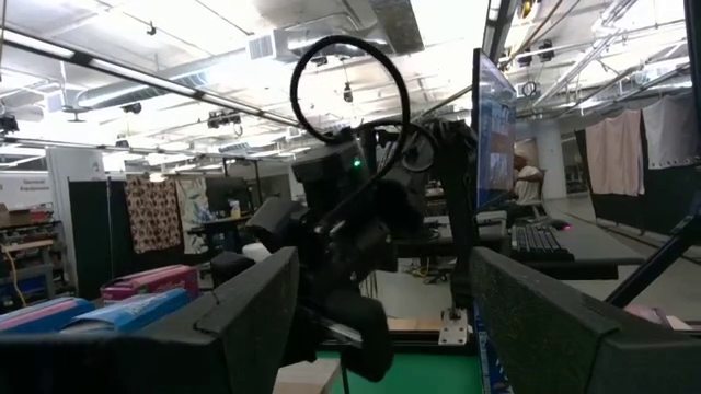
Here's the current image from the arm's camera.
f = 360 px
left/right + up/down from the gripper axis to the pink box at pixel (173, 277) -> Left 0.184 metres, then down 0.130 metres
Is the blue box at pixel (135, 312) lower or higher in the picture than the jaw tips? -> Lower
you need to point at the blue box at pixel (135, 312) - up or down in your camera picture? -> Down
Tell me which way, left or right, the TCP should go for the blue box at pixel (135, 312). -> Left
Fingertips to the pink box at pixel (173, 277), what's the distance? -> 0.299 metres
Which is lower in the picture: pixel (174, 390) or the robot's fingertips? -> Pixel (174, 390)
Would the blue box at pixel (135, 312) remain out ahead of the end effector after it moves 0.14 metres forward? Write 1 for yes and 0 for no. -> 0
